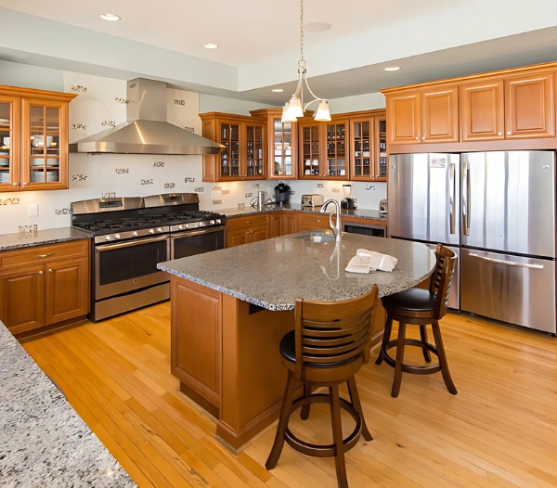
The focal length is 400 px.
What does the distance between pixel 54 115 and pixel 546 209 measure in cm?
462

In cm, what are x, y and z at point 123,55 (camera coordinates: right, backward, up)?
(-160, -417, 195)

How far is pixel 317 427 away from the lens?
2.41m

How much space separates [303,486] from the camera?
195 centimetres

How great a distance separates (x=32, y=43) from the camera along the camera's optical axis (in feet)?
11.7

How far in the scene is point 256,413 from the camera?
7.64 feet

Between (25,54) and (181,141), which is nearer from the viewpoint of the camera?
(25,54)

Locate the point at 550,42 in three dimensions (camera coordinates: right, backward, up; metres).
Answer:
(2.34, -3.47, 1.74)

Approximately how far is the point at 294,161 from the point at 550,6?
3.81m

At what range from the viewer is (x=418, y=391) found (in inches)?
110

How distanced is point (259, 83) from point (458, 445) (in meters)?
4.47

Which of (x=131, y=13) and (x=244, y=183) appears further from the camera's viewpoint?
(x=244, y=183)

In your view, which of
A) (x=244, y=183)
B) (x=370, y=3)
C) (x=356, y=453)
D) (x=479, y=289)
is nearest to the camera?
(x=356, y=453)

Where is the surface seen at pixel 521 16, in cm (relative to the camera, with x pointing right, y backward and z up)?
(192, -319, 180)

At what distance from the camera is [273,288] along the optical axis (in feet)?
6.76

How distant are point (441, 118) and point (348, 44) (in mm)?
1238

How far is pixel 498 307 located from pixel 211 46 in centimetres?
403

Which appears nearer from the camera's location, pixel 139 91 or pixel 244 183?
pixel 139 91

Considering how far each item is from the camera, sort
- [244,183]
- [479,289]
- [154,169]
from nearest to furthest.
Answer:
1. [479,289]
2. [154,169]
3. [244,183]

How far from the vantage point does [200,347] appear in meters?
2.46

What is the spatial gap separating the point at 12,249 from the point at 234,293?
2.53 meters

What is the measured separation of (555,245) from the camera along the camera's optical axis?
3.55 metres

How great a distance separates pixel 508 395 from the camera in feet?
9.02
